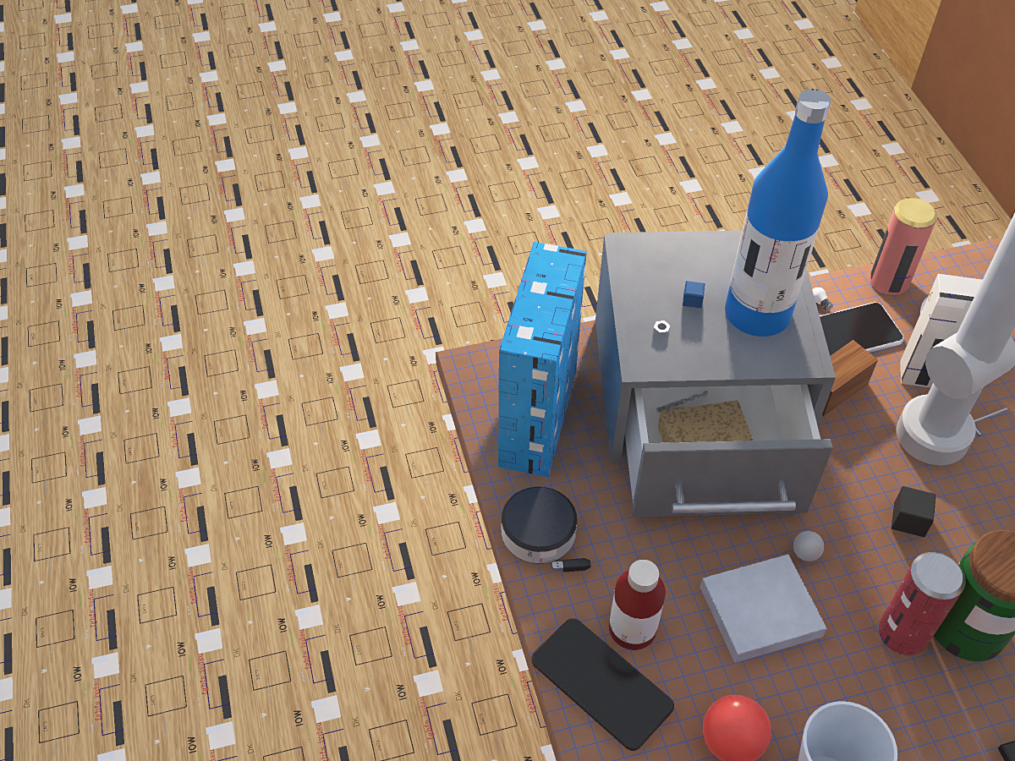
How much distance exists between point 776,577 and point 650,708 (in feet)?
0.68

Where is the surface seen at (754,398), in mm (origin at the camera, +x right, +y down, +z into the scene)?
(305, 22, 1444)

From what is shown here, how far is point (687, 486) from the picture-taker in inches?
50.83

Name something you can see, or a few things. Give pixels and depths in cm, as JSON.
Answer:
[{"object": "can", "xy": [539, 525], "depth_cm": 130.4}, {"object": "cube", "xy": [694, 294], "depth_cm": 132.8}]

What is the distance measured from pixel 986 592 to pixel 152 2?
2638 mm

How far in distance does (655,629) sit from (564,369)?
0.993ft

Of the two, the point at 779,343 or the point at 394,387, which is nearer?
the point at 779,343

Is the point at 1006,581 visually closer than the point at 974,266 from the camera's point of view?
Yes

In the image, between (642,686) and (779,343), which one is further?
(779,343)

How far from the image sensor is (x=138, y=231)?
8.301 feet

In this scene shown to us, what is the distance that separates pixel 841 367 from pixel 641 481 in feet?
1.07

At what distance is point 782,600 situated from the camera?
49.77 inches

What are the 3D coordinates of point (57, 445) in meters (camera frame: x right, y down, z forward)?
(-0.838, 0.120, 2.180)

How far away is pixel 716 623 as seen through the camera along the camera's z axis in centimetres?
126.9

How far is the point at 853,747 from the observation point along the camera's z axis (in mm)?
1145

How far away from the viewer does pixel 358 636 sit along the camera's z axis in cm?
194.7

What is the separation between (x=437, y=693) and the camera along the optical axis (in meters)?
1.89

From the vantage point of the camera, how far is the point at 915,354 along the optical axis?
4.700 feet
